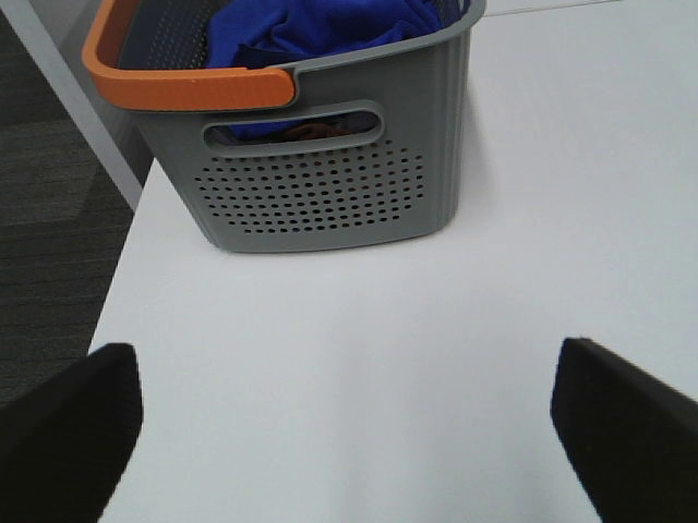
Quick one: the point at (646, 235) nearer the lens than the orange grip @ (184, 83)? True or false?
Answer:
false
Estimate the real-world distance between the towel @ (315, 27) and the orange grip @ (184, 83). [centimeters] Round it. Number only.
Answer:
27
dist the grey perforated basket @ (326, 184) to the point at (253, 392), in centimeters? Round it. Number only.
Answer:
16
Let me know the depth of the grey perforated basket @ (326, 184). [centimeters] Round it. Number only.
Answer:
40
